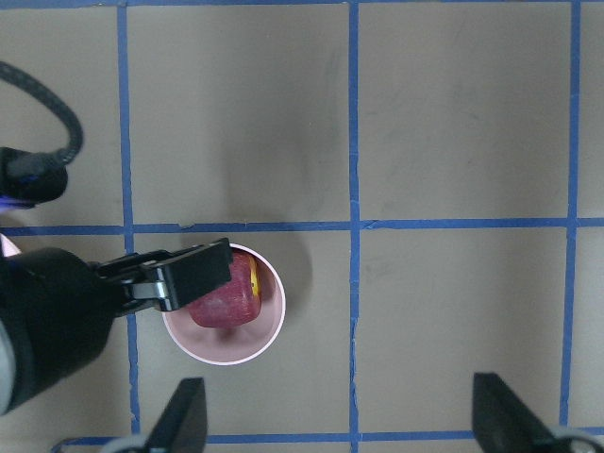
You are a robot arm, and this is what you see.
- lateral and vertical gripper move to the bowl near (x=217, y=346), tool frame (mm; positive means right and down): (-101, 90)
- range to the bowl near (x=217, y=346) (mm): 440
